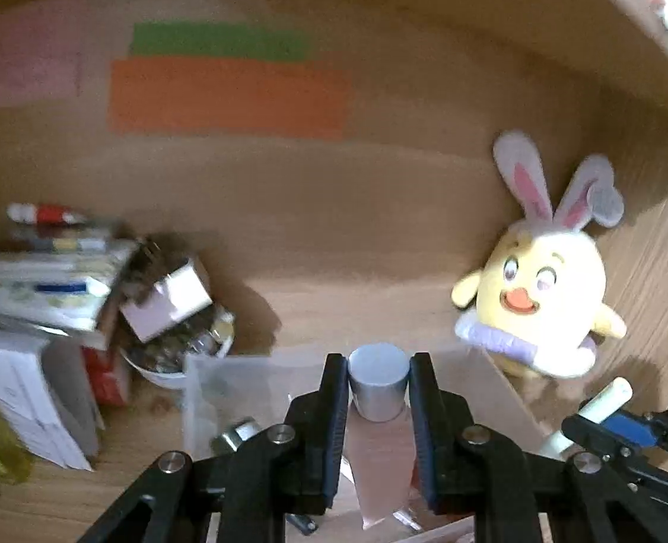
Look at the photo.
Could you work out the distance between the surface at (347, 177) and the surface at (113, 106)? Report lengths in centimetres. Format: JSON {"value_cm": 22.7}
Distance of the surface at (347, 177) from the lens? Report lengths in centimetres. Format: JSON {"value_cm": 33.9}
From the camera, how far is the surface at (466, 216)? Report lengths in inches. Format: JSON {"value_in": 15.8}
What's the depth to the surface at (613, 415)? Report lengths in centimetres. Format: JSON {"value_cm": 16.0}
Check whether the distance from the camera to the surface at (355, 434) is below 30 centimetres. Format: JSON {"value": true}
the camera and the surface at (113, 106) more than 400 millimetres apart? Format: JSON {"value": false}
